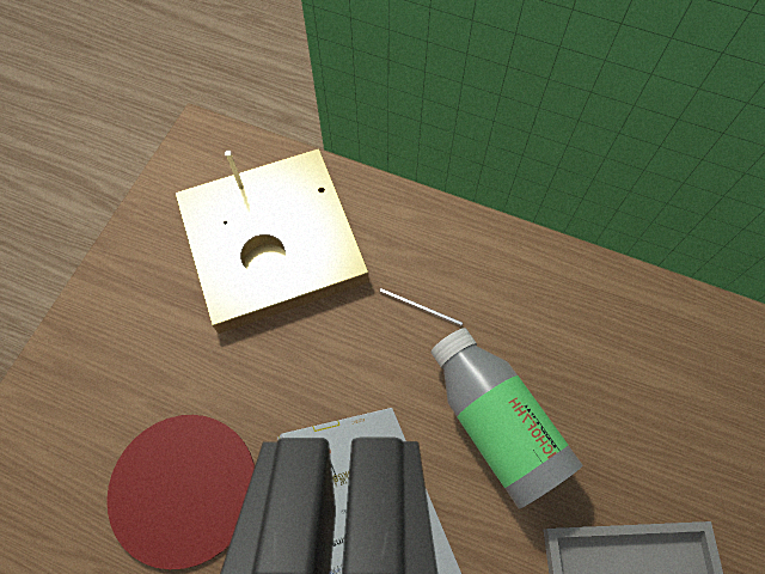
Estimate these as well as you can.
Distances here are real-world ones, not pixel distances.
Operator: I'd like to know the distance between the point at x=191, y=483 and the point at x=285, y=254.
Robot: Roughly 18.1 centimetres.
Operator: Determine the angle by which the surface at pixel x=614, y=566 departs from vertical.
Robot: Roughly 90°.
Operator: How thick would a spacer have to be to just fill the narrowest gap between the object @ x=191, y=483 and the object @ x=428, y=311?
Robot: Roughly 14.6 centimetres.
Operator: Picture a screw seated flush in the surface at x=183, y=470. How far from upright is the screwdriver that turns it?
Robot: Roughly 0°.
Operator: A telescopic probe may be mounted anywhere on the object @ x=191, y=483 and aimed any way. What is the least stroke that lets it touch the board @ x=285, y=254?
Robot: Roughly 6.2 centimetres.
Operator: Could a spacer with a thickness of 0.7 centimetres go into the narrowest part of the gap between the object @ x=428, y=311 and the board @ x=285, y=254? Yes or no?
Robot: Yes.
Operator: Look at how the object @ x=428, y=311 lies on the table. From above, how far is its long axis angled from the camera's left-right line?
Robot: Roughly 25°.
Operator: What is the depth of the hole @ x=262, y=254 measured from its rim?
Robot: Roughly 1.7 centimetres.
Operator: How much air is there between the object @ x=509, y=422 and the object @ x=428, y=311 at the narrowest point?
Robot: Roughly 1.8 centimetres.
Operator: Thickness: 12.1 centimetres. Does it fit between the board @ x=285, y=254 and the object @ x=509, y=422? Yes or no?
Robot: No.
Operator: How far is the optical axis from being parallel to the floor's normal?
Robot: Roughly 23°.
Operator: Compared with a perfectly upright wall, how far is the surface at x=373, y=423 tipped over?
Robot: Roughly 53°.
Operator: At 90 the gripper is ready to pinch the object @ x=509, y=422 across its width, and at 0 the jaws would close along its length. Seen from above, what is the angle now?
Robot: Roughly 58°.
